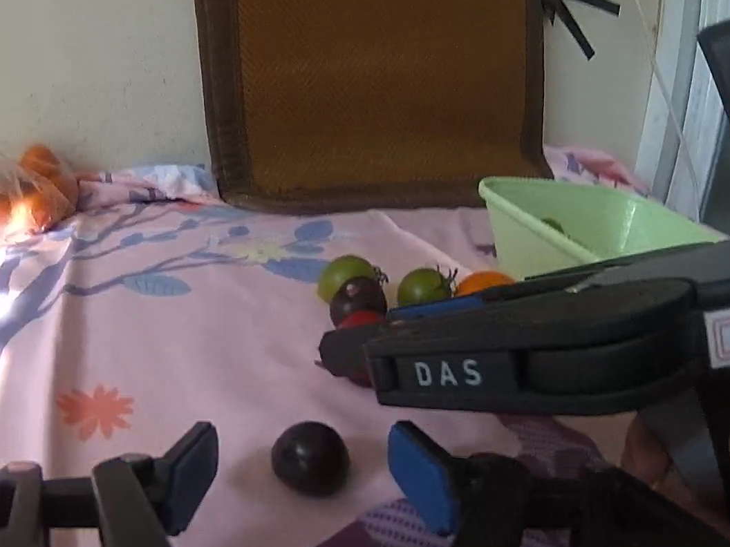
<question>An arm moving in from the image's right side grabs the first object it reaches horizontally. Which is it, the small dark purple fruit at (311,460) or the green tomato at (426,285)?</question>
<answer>the green tomato</answer>
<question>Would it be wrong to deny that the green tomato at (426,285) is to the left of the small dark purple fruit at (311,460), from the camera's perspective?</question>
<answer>no</answer>
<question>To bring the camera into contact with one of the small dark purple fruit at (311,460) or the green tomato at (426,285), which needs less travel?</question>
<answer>the small dark purple fruit</answer>
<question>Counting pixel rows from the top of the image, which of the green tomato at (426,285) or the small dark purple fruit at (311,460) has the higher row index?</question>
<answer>the small dark purple fruit</answer>
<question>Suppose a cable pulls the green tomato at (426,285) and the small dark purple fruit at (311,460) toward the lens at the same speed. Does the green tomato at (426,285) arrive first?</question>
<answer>no</answer>
